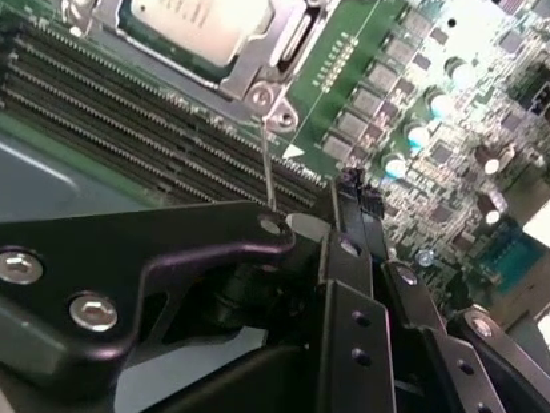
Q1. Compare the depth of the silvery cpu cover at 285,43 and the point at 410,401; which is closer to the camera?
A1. point at 410,401

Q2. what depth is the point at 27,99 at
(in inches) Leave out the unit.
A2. 8.3

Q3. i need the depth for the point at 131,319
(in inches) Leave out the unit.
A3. 2.9

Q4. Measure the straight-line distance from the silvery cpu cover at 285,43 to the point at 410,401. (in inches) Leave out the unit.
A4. 5.3

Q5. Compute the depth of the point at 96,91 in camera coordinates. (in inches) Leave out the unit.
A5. 8.1

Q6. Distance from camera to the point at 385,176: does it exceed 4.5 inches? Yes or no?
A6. Yes

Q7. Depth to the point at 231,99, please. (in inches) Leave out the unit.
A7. 7.9

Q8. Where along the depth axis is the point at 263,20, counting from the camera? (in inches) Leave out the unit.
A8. 7.2

